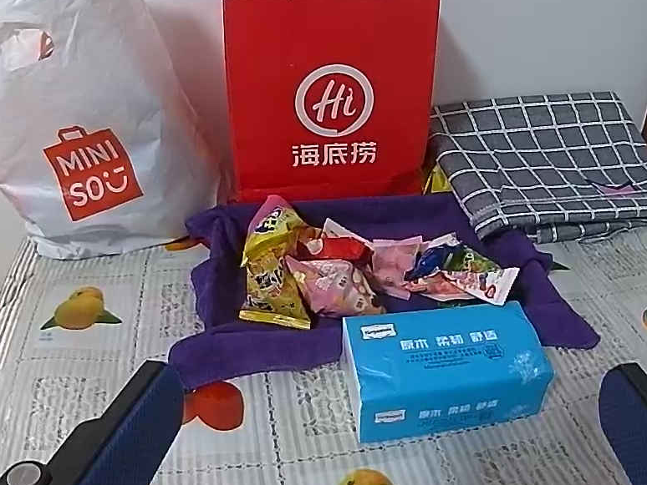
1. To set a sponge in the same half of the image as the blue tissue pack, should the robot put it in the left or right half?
right
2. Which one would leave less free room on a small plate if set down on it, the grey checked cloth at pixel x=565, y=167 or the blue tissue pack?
the grey checked cloth
